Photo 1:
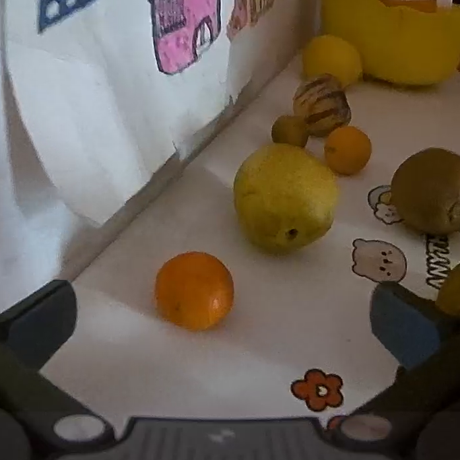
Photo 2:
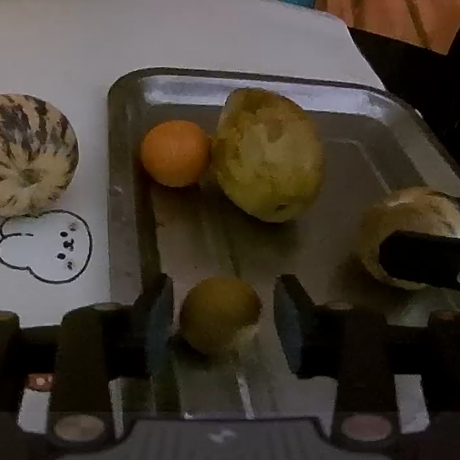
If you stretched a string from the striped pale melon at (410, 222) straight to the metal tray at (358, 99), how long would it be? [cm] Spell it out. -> Sixteen centimetres.
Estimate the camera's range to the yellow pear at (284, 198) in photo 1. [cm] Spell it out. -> Twenty-three centimetres.
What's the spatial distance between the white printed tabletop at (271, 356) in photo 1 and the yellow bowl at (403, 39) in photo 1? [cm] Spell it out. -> Thirty-nine centimetres.
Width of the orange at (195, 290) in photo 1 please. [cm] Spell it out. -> Three centimetres.
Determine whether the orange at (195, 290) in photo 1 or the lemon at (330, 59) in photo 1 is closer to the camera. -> The orange.
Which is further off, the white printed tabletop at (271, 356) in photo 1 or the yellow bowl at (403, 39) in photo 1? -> The yellow bowl.
